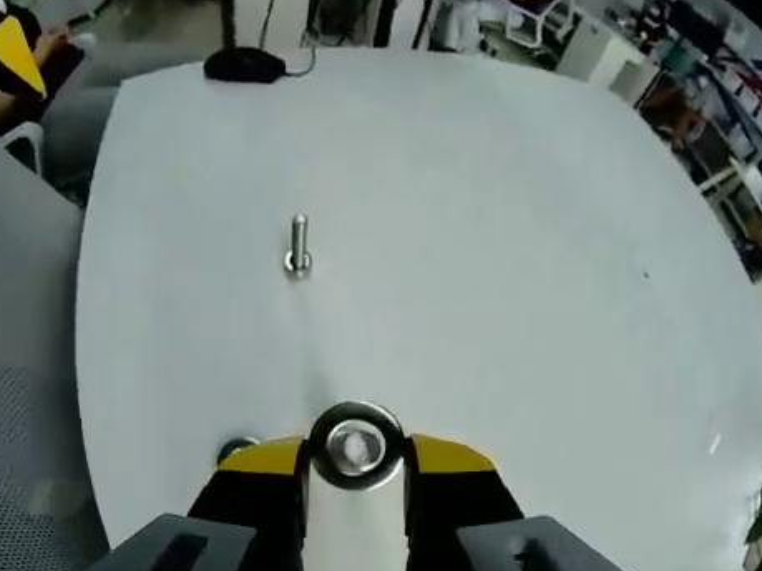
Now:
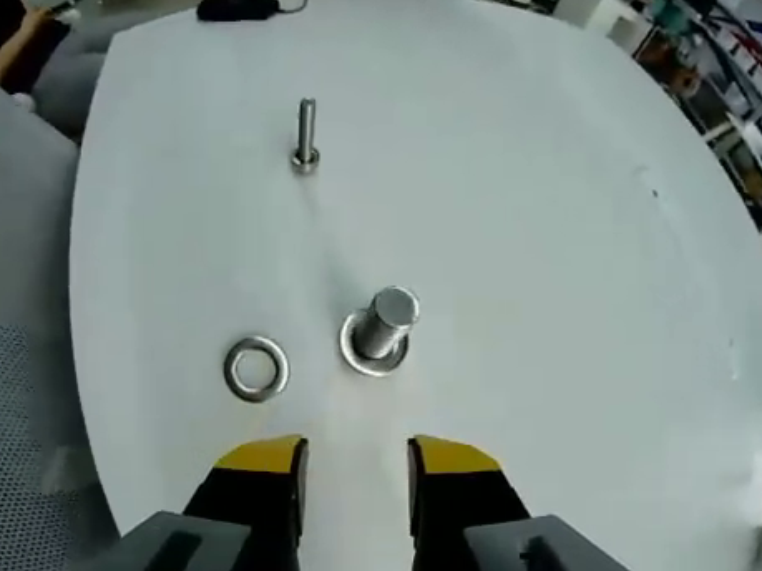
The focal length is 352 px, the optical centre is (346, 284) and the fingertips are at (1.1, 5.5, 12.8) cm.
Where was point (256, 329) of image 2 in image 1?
[246, 428]
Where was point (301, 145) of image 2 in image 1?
[294, 253]
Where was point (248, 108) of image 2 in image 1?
[247, 195]
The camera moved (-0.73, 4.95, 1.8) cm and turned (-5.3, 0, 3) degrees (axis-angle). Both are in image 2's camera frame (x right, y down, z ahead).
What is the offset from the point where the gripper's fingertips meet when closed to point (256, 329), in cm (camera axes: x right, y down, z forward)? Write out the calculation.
In image 1: (246, 428)
Lens distortion: too large to triangulate
Depth by eye ≈ 18.9 cm
Right of the camera ≈ -5.0 cm
Down from the camera ≈ 2.5 cm
From the fingertips = (right, down, depth) - fingertips = (-5.0, 2.5, 18.9) - (1.1, 5.5, 12.8) = (-6.1, -3.0, 6.1) cm
Between the fingers? no
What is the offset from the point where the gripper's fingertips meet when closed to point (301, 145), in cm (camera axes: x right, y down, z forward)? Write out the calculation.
In image 1: (294, 253)
Lens distortion: too large to triangulate
Depth by eye ≈ 21.6 cm
Right of the camera ≈ -2.9 cm
Down from the camera ≈ -9.1 cm
From the fingertips = (right, down, depth) - fingertips = (-2.9, -9.1, 21.6) - (1.1, 5.5, 12.8) = (-4.0, -14.6, 8.8) cm
Between the fingers? no
